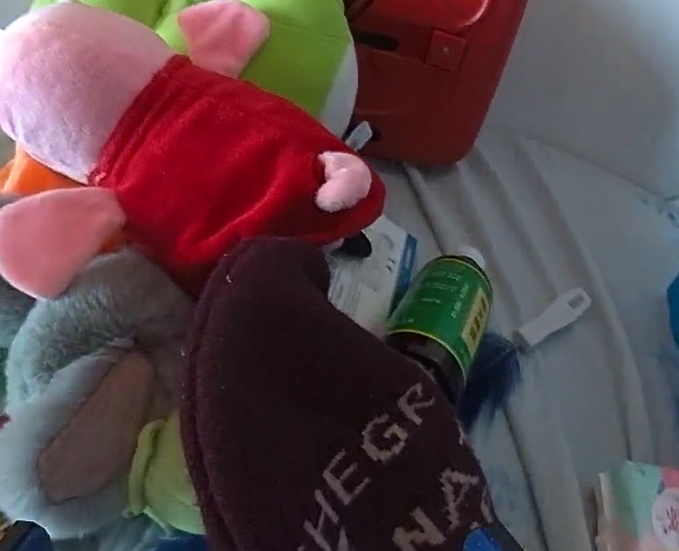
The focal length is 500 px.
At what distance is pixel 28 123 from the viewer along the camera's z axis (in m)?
0.162

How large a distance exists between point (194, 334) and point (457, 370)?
0.135 metres

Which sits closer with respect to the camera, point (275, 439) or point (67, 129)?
point (275, 439)

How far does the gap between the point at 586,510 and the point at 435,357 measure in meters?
0.145

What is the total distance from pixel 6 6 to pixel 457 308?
1.842ft

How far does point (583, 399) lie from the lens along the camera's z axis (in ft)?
0.975

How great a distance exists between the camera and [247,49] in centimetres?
22.0

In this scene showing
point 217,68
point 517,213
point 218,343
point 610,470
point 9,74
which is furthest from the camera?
point 517,213

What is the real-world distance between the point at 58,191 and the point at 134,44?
0.212ft

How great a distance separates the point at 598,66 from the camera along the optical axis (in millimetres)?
454

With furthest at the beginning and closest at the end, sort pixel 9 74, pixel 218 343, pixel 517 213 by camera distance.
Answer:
1. pixel 517 213
2. pixel 9 74
3. pixel 218 343

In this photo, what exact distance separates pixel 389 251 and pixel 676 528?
0.240 m

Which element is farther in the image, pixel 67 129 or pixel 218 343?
pixel 67 129

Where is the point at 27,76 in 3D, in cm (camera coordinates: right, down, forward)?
(-11.1, -8.2, 15.4)

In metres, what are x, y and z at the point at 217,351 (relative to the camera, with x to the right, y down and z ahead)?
(-0.030, 0.019, 0.122)

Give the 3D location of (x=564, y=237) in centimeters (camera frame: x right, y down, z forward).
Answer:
(18.9, -4.0, 39.7)

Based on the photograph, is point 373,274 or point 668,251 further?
point 668,251

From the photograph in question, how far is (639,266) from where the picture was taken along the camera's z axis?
426mm

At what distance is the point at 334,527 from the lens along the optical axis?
0.425 ft

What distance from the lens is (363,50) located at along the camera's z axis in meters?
0.308

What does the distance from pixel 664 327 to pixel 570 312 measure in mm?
131

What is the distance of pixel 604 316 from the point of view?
1.132ft

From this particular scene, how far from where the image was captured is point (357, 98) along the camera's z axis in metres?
0.337
